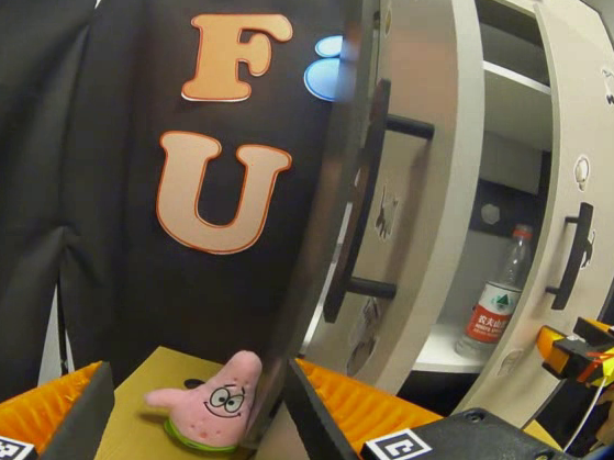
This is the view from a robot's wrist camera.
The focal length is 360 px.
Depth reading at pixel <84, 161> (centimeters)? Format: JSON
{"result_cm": 71.6}
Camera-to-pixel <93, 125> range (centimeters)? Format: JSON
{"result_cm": 72.0}
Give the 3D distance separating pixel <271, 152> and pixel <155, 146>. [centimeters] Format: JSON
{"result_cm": 29.5}
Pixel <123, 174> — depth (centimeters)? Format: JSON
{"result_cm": 79.0}
